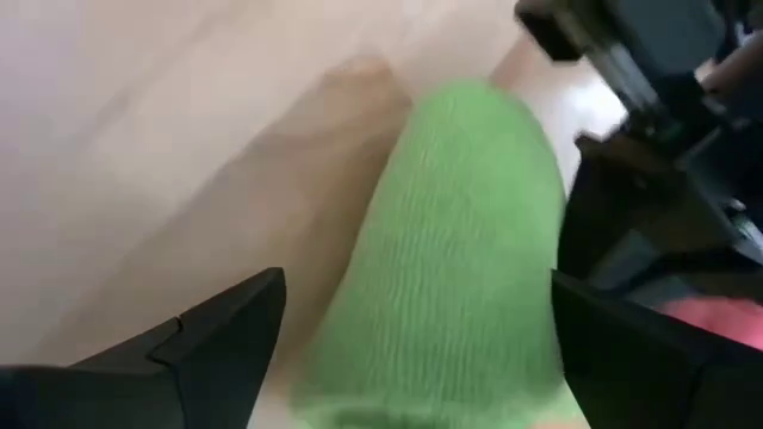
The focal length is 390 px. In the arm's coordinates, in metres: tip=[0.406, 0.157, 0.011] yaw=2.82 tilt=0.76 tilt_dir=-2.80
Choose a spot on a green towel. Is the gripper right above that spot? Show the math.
Green towel: at (433, 355)
Where the gripper would land: (418, 282)
Offset right in the picture ≈ -0.012 m, after correcting for the viewing angle (in raw pixels, the point is right of the landing spot)
Offset up in the picture ≈ -0.015 m
Picture right, in the arm's axes = (cos(yaw), sin(yaw)) = (cos(2.82), sin(2.82)) = (-0.949, 0.316)
Picture up, in the arm's axes = (-sin(yaw), cos(yaw)) = (-0.316, -0.949)
Move = offset right × picture right + offset up × picture up = -0.012 × (-0.949, 0.316) + (-0.015) × (-0.316, -0.949) = (0.016, 0.010) m
Goal = tip + move = (0.406, 0.157) + (0.016, 0.010) = (0.422, 0.167) m
Length of the move = √(0.016² + 0.010²) = 0.019 m
Lined up (within 0.02 m)? 0.019 < 0.02, so yes
